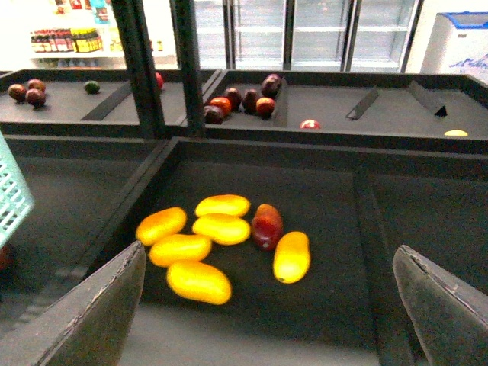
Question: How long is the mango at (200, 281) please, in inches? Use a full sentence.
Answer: Measured end to end, the mango at (200, 281) is approximately 4.7 inches.

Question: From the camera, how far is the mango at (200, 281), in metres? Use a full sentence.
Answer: From where the picture was taken, the mango at (200, 281) is about 0.519 metres away.

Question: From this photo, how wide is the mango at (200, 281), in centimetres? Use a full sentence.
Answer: The physical width of the mango at (200, 281) comes out to 6.6 centimetres.

